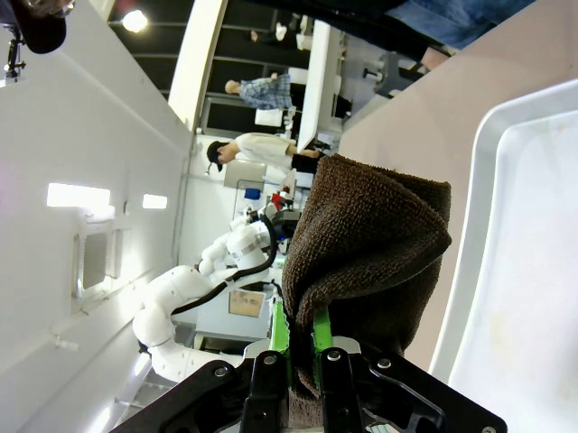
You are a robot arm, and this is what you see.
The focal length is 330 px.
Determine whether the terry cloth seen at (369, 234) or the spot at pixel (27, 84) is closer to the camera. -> The terry cloth seen at (369, 234)
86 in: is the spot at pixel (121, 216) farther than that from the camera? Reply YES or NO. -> YES
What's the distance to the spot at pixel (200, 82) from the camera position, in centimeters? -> 453.2 cm
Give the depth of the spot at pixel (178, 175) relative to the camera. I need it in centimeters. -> 485.9 cm
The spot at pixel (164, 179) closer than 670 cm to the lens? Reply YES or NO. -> YES
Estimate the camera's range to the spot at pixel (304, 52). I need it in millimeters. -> 4811 mm
